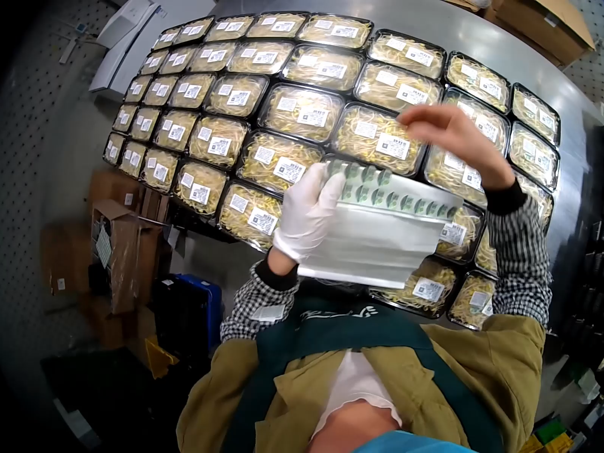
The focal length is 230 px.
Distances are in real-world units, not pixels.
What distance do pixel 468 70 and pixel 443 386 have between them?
61.1 cm

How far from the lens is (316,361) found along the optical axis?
0.760ft

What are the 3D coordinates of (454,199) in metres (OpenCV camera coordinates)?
(0.217, -0.041, 0.282)

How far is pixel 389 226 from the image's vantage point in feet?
1.00

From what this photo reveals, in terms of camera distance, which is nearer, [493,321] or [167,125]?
[493,321]

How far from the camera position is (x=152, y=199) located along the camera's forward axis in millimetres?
1734

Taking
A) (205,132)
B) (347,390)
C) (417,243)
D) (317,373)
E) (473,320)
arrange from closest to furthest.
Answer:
(347,390) → (317,373) → (417,243) → (473,320) → (205,132)

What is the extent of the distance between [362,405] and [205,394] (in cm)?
16.5

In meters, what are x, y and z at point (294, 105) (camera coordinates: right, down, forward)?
(-0.023, -0.264, 0.465)

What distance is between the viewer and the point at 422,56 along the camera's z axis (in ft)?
1.24

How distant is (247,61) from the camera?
496mm

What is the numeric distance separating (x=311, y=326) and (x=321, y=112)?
409 mm

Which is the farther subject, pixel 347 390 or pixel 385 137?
pixel 385 137

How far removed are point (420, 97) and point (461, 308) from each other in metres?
0.45

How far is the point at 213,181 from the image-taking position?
1.763 ft

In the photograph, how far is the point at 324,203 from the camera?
0.26 m

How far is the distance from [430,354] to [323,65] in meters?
0.58

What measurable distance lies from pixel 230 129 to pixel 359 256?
41.4cm

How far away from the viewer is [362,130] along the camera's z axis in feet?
1.40

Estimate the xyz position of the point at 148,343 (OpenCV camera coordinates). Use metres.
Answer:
(-1.423, 1.026, 1.571)

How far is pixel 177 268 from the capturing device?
178.5 centimetres

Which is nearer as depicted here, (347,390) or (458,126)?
(347,390)

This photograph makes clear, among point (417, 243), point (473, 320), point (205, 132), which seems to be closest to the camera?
point (417, 243)
